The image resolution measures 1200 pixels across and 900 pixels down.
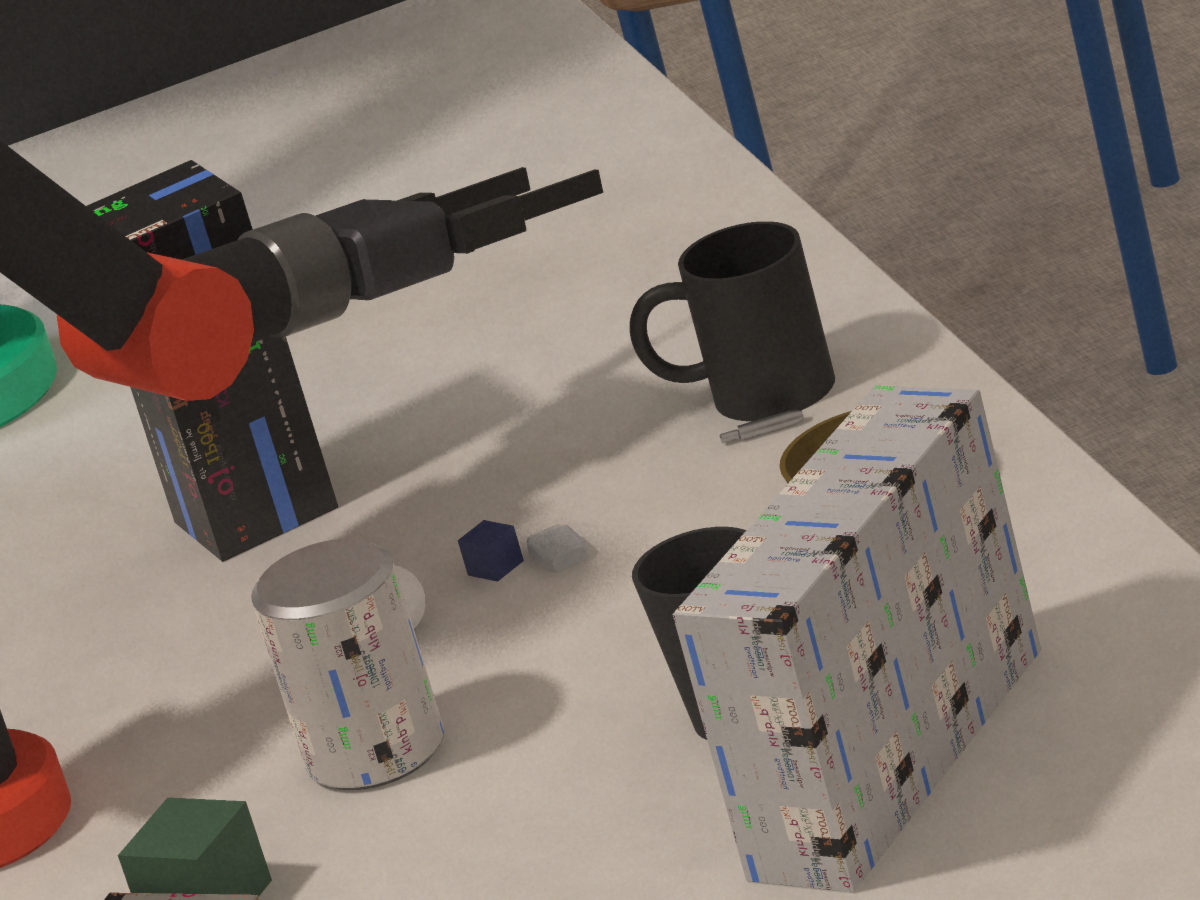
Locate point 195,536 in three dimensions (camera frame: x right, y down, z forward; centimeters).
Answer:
(-23.0, 4.9, 276.9)

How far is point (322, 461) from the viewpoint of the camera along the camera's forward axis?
9.022ft

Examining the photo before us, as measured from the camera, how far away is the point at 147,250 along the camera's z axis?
8.720 feet

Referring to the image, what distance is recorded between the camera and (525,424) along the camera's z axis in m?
2.80

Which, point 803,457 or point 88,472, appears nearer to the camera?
point 803,457

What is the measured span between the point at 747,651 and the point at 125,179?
44.60 inches

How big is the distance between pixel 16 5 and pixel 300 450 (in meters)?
0.71

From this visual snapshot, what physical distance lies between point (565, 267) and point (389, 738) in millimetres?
576

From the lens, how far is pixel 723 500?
265.9cm

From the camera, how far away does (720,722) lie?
227.0 centimetres

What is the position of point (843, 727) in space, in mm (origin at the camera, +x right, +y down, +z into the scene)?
(113, 129, 2269)

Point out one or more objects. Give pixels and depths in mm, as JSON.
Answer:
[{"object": "mug", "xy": [746, 322], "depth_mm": 2702}, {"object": "plug", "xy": [557, 547], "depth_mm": 2635}]

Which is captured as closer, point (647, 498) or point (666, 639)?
point (666, 639)

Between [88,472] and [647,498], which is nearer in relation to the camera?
[647,498]

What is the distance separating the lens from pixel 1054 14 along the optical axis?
5.06 m

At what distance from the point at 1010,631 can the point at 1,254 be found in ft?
1.79

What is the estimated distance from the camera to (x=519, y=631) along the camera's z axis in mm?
2586

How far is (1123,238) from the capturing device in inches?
167.25
